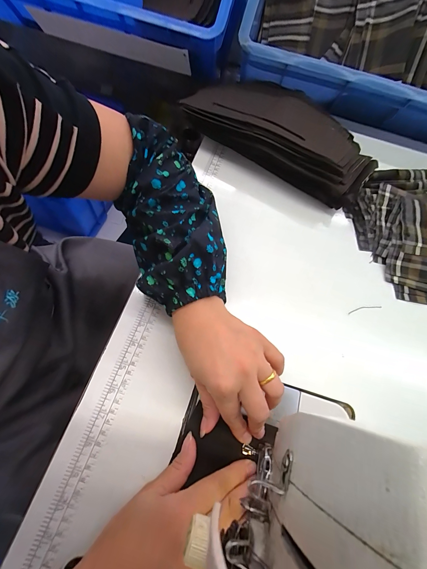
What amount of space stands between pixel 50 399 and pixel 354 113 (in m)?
0.748

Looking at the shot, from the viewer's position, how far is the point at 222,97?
0.398m

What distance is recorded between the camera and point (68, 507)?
0.718 ft

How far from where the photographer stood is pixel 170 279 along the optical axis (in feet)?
0.782

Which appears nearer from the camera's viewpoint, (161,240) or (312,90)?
(161,240)

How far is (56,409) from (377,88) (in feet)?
2.464

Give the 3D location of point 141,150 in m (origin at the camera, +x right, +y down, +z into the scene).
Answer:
(-0.081, -0.149, 0.265)

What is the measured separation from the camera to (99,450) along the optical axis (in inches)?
9.35

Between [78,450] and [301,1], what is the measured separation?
2.609 ft

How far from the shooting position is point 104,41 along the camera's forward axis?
45.7cm

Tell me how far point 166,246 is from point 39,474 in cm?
38.8

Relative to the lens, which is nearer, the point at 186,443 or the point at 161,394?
the point at 186,443

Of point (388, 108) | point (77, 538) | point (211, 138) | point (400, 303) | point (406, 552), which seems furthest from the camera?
point (388, 108)

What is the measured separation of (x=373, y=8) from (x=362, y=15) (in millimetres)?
21

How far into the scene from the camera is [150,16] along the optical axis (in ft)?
1.313

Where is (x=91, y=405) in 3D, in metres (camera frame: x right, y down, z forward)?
(-0.129, 0.127, 0.250)

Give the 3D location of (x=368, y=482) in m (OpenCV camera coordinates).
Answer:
(0.050, 0.064, 0.077)

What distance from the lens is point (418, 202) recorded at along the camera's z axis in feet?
1.212

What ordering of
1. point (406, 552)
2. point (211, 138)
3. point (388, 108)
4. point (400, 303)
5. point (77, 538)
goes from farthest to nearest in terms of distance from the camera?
point (388, 108), point (211, 138), point (400, 303), point (77, 538), point (406, 552)

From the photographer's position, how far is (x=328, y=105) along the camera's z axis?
47.2 cm

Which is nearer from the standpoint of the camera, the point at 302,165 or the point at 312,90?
the point at 302,165

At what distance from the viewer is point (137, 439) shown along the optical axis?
9.71 inches

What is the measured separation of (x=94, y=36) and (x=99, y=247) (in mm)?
397
